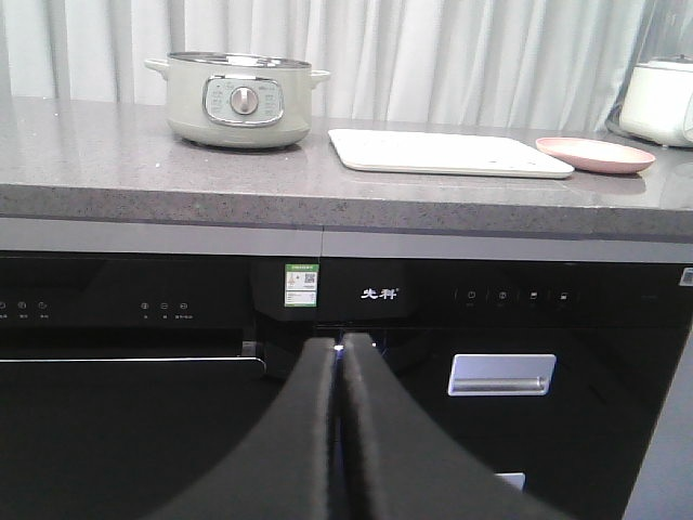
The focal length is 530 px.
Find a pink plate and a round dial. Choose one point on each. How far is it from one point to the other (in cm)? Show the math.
Pink plate: at (614, 161), depth ≈ 87.3 cm
Round dial: at (244, 98), depth ≈ 78.7 cm
Gap in the image plane ≈ 59.2 cm
Depth gap = 87.3 - 78.7 = 8.6 cm
Total distance = √(gap in the image plane² + depth gap²) = √(59.2² + 8.6²) = 59.8 cm
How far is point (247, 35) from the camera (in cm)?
119.0
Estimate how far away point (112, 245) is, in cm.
67.0
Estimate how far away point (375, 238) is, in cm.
71.0
